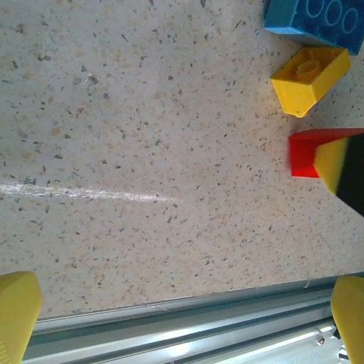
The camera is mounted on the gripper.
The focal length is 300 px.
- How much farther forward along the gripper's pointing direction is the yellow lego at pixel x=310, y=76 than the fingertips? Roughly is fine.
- 11 cm.
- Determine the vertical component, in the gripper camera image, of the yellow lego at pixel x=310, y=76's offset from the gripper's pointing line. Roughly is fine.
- Up 5 cm.
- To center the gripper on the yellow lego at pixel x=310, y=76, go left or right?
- Right.
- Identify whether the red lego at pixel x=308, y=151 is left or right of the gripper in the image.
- Right.
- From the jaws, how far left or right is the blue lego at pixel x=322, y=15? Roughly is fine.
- Right 7 cm.
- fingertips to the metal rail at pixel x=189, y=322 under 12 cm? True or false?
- False.
